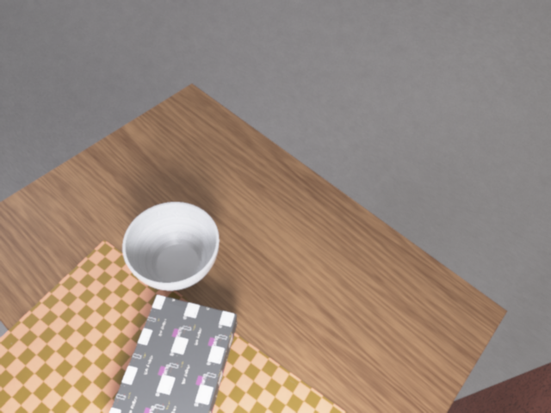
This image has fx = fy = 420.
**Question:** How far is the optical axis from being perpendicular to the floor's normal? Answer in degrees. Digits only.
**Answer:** 56

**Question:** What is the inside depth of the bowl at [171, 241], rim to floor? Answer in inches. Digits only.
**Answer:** 3.5

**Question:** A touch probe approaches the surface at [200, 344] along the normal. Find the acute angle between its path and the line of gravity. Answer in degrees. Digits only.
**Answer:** 0

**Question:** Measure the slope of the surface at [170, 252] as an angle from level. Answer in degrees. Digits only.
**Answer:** 0

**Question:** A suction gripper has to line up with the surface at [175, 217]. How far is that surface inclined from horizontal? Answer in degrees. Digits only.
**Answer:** 70

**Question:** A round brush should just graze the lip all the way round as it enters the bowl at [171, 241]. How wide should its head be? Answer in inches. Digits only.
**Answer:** 6.4

